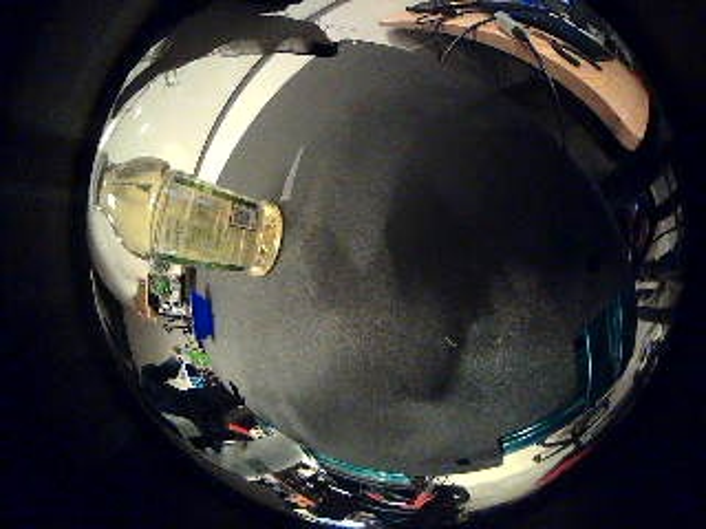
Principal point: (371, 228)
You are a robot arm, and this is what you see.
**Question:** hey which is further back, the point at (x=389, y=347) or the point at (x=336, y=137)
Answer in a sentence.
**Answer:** In this photo, of the point at (x=389, y=347) and the point at (x=336, y=137), the more distant one is the point at (x=336, y=137).

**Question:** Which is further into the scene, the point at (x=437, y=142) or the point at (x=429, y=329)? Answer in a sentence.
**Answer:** For the point at (x=437, y=142) versus the point at (x=429, y=329), the deeper object is the point at (x=437, y=142).

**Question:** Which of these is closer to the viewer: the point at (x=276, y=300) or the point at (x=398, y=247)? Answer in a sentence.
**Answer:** In the comparison between the point at (x=276, y=300) and the point at (x=398, y=247), the closer to the camera is the point at (x=398, y=247).

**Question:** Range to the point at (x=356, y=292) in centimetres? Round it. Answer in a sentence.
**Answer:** From the viewpoint of this photo, the point at (x=356, y=292) is 9 cm away.

